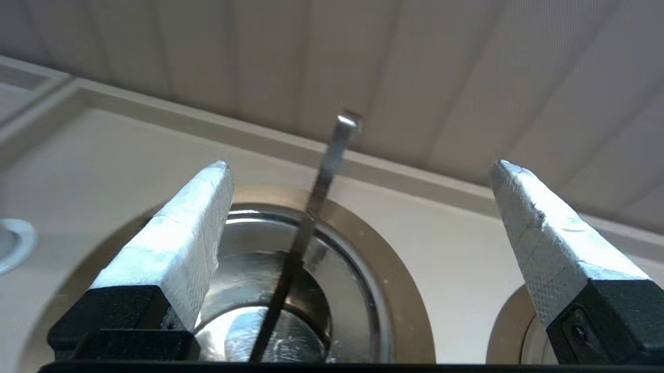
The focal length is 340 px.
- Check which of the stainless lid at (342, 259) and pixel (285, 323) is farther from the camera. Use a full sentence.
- Between the stainless lid at (342, 259) and pixel (285, 323), the object deeper in the scene is the stainless lid at (342, 259).
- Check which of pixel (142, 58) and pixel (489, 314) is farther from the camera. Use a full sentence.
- Between pixel (142, 58) and pixel (489, 314), the object deeper in the scene is pixel (142, 58).
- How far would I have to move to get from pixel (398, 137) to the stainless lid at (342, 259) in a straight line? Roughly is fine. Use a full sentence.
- The distance of pixel (398, 137) from the stainless lid at (342, 259) is about 15cm.
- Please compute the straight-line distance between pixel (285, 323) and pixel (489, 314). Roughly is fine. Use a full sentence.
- The direct distance between pixel (285, 323) and pixel (489, 314) works out to 18cm.
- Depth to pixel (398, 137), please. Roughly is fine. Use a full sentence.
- Along the camera's viewing axis, pixel (398, 137) is 37cm out.
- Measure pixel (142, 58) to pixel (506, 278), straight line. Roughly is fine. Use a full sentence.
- Measured in 3D, the distance from pixel (142, 58) to pixel (506, 278) is 45cm.
